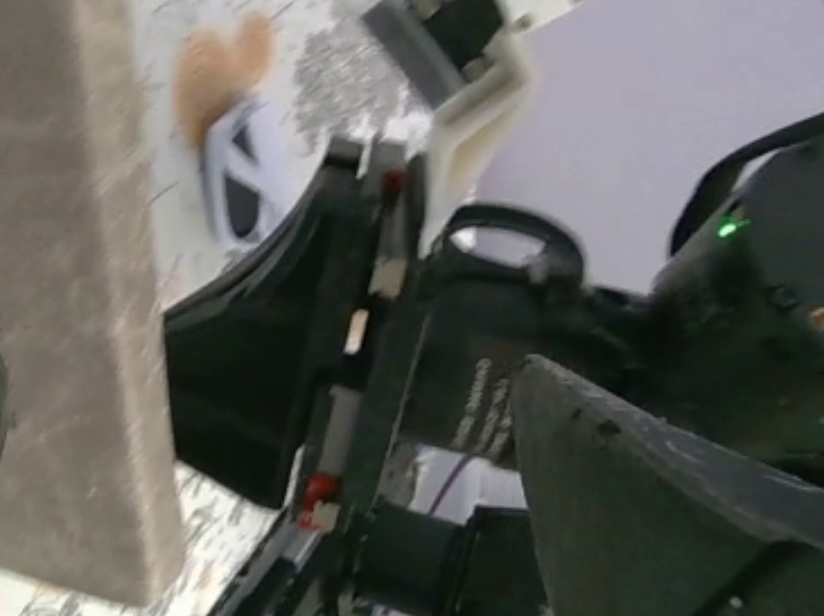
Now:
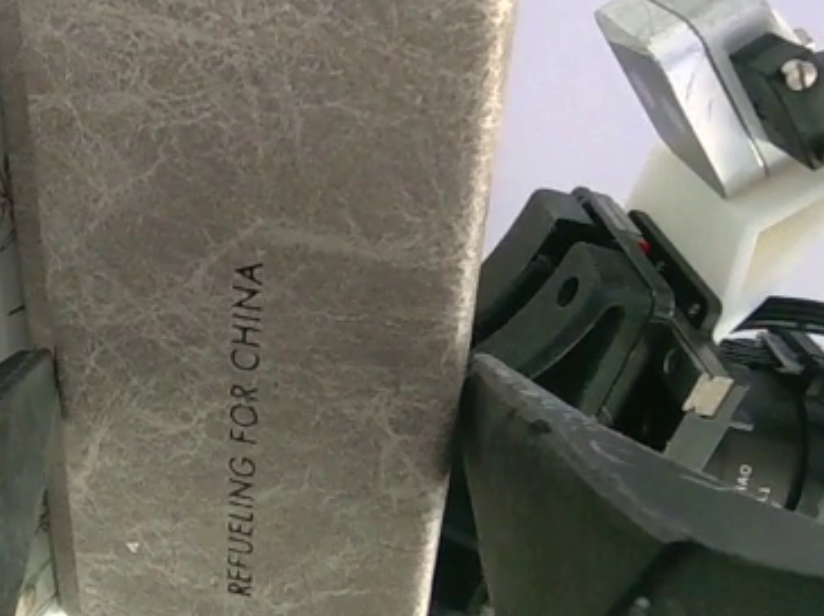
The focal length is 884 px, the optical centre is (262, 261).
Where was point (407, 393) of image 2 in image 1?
[74, 243]
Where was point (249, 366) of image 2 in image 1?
out of view
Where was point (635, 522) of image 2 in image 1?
on the gripper
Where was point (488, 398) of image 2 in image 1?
on the gripper
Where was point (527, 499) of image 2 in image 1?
on the gripper
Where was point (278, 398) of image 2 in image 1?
out of view
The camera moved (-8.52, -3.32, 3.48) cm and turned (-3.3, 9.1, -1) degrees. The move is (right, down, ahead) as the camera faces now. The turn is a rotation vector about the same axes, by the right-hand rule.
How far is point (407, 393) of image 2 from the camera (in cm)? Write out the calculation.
Match in image 1: (74, 243)
Lens distortion: small
Without the rotation = (74, 243) rotated by (3.3, -9.1, 1) degrees = (-79, 185)
Parallax in x = -79 - 407 = -486 px
Pixels from centre = -79 - 262 = -341 px
Depth = (focal length · move right - pixels from centre · move ahead) / parallax = (884 · (-8.52) - (-341) · 3.48) / (-486) = (-7531.68 - (-1186.68)) / (-486) = -6345 / (-486) = 13.1 cm
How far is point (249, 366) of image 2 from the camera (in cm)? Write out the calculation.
Match in image 1: out of view, so can't triangulate
Depth ≈ 13.9 cm
